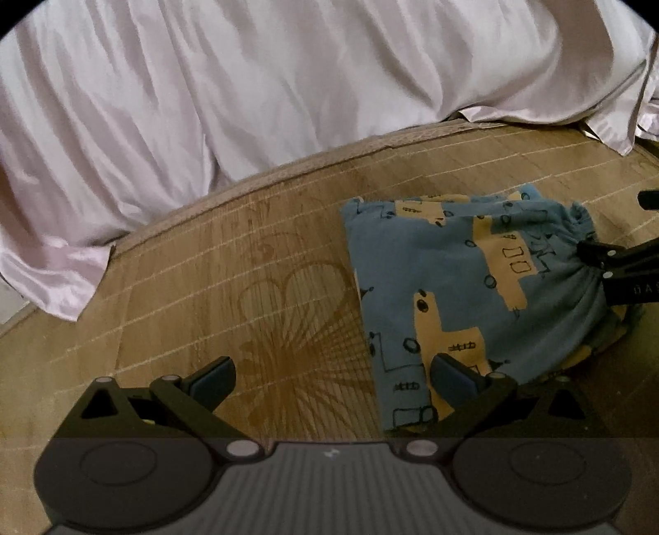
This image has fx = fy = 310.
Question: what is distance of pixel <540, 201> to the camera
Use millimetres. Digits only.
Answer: 237

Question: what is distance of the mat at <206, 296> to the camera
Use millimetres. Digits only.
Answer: 303

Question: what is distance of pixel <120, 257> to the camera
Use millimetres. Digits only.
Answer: 418

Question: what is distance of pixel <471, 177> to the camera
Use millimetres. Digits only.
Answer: 357

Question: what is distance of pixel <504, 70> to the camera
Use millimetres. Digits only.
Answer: 388

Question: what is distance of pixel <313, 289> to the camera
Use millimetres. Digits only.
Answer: 276

